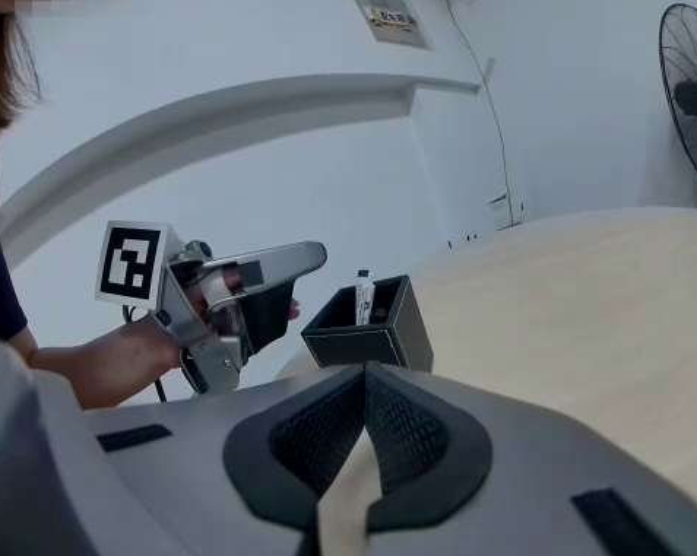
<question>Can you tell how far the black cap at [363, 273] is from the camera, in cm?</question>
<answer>23.7 centimetres</answer>
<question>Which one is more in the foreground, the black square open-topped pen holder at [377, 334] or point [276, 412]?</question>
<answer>Point [276, 412]</answer>
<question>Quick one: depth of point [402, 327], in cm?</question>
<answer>17.8 centimetres</answer>
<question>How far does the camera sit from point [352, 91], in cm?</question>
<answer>81.4 centimetres</answer>
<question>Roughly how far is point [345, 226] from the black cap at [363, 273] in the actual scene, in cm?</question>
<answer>70.5 centimetres</answer>
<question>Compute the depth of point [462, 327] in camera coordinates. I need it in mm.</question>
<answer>288 millimetres</answer>
